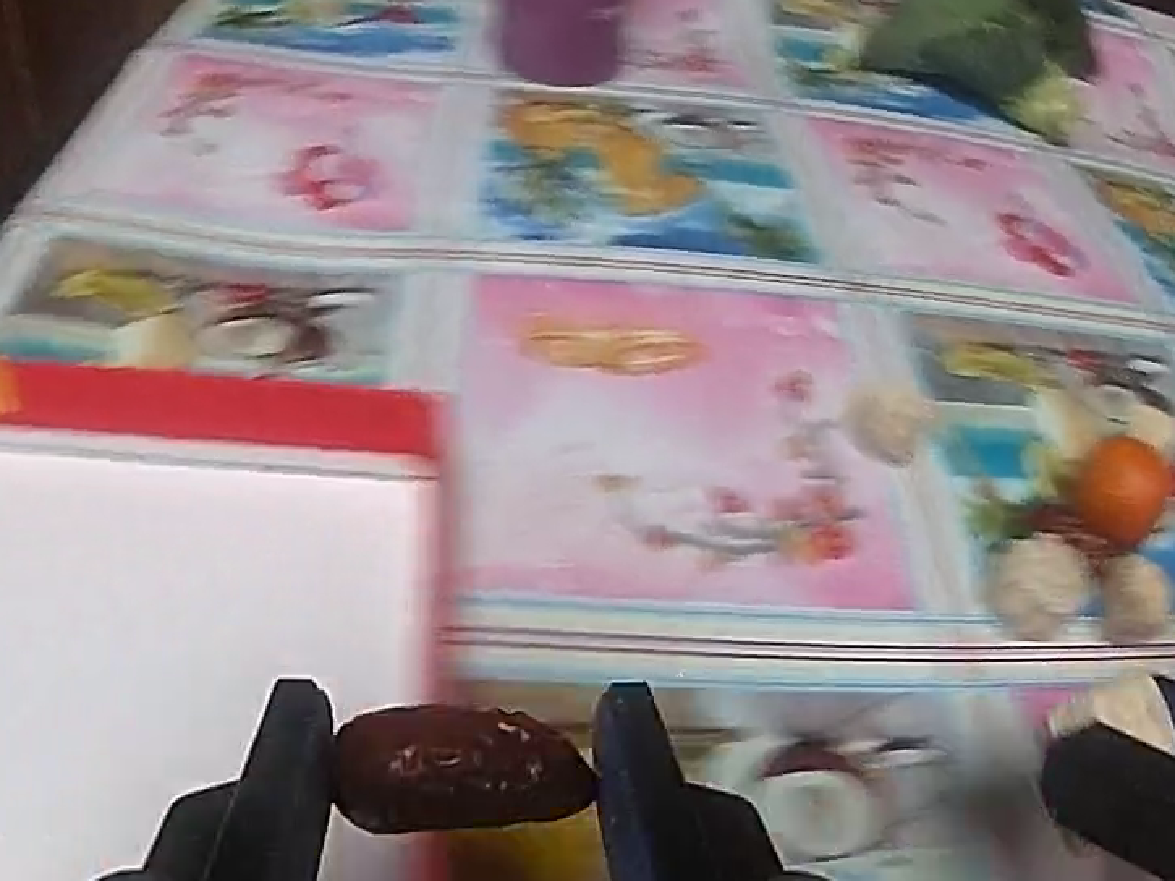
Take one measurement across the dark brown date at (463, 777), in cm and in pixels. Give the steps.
Real size ≈ 1.5 cm
Edges: (461, 705), (466, 832)
Apparent size = √((466 - 461)² + (832 - 705)²) = 127 px
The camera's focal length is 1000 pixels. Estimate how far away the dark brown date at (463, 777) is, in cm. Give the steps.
Depth = focal length · real size / apparent size = 1000 · 1.5 / 127 = 11.8 cm
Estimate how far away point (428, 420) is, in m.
0.232
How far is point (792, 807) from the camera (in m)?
0.194
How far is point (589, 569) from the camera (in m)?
0.240
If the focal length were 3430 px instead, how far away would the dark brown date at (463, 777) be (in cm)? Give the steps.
Depth = focal length · real size / apparent size = 3430 · 1.5 / 127 = 40.5 cm
